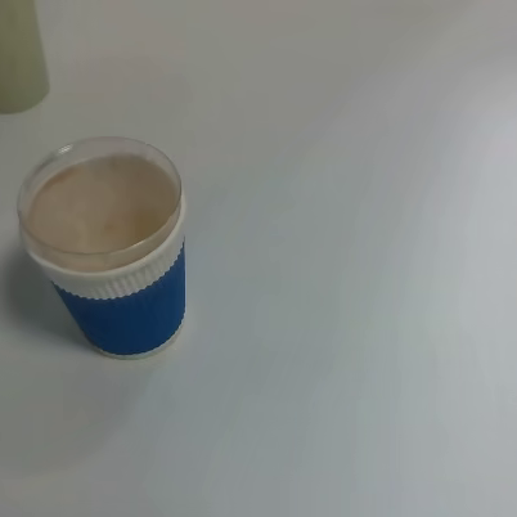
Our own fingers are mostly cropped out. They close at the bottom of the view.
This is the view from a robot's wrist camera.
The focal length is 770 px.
how much distance between gripper fingers and the cup at (124,296)
Use a full sentence.
The gap from the gripper tips to the cup at (124,296) is around 239mm.
